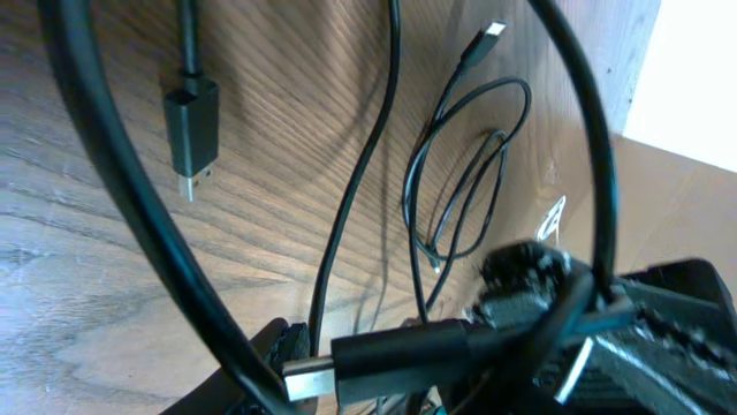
Along the approach direction, how far must the gripper still advance to reach the hanging USB plug @ <192, 128>? A rough figure will do. -> Approx. 0.04 metres.
Estimate the distance between the fingertips and the black plug @ <397, 351>. A rough figure will do. -> Approx. 0.02 metres.
how do i move the hand so it points straight at the hanging USB plug @ <192, 128>, left/right and up/down
A rough figure will do. -> 0.05 metres to the left, 0.04 metres up.
